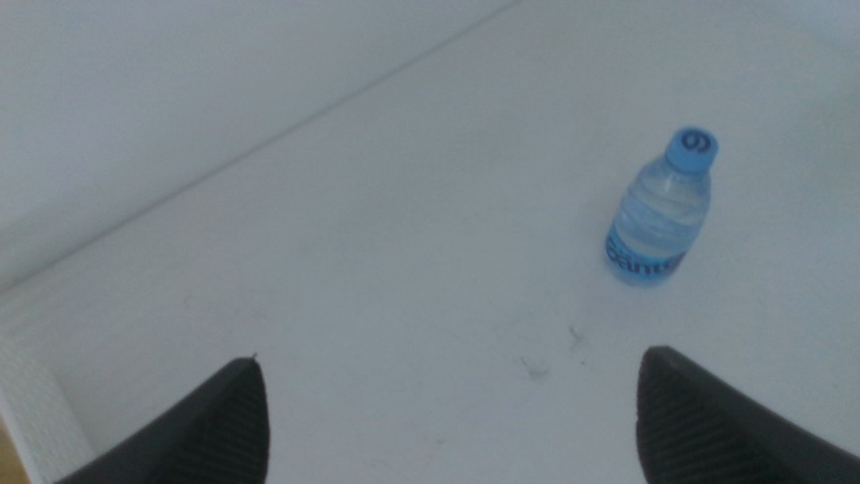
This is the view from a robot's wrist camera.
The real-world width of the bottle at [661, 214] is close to 6cm.
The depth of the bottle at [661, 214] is 45cm.
